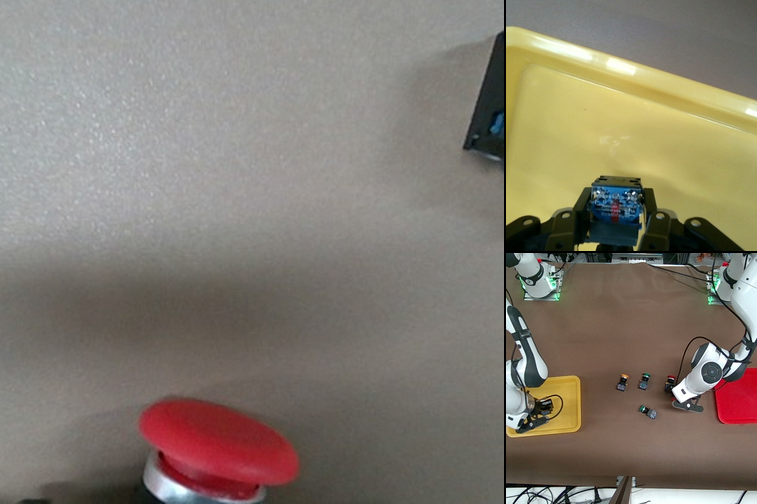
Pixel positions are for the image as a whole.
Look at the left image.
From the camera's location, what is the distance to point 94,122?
152 mm

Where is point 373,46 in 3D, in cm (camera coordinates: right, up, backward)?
(3.0, 5.2, -16.5)

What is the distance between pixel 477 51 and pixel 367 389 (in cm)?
9.3

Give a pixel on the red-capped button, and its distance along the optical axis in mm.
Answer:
(216, 443), 145 mm

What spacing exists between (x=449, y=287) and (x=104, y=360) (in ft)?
0.31

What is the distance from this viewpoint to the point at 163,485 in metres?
0.14

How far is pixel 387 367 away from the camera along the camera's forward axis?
171 millimetres

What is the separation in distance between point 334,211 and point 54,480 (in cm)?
10.0

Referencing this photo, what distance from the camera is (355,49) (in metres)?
0.16

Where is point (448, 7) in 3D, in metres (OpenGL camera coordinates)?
(0.050, 0.062, -0.168)

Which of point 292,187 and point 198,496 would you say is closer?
point 198,496

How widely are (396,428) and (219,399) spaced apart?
5.0 cm

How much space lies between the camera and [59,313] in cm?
15.2

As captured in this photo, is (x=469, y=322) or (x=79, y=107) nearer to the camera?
(x=79, y=107)

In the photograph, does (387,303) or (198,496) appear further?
(387,303)

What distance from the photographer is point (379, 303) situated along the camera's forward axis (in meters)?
0.17

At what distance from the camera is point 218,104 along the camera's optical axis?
0.16 m

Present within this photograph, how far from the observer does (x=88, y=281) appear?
0.15 m
